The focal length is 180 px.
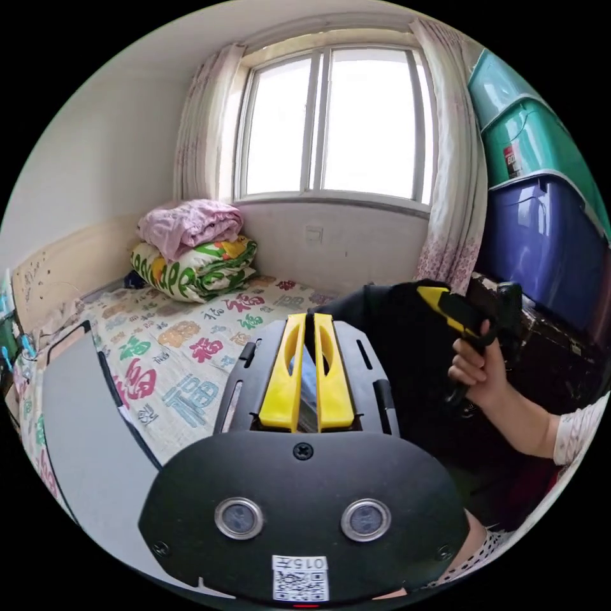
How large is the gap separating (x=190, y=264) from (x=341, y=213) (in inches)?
51.20

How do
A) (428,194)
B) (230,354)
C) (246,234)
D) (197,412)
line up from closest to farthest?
(197,412), (230,354), (428,194), (246,234)

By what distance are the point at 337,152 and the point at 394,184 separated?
658 millimetres

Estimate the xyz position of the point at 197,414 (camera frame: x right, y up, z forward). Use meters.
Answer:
(-0.432, -0.429, 0.557)

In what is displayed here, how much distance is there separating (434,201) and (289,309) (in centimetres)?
134.6

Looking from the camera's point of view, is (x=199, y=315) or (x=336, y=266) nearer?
(x=199, y=315)

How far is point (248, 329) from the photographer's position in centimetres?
112.7

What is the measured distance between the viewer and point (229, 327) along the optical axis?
1.128 m

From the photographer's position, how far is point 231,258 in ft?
5.208

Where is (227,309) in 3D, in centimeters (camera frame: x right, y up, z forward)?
(-61.1, -3.2, 133.6)

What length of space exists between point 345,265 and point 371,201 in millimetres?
593

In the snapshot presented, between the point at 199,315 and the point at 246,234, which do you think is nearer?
the point at 199,315

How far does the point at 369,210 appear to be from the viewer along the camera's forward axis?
1.277m

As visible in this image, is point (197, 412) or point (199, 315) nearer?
point (197, 412)

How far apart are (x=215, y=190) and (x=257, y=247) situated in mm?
924

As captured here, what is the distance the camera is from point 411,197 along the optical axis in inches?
52.74

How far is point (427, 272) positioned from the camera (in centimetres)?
101.7

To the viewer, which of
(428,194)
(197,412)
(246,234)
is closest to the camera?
(197,412)

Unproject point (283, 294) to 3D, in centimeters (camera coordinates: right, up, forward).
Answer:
(-20.5, 10.6, 164.4)

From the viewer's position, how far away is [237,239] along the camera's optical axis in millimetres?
1694

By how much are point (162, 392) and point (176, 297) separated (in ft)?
3.156

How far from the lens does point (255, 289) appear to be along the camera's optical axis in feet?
5.618

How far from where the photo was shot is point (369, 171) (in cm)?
139.4
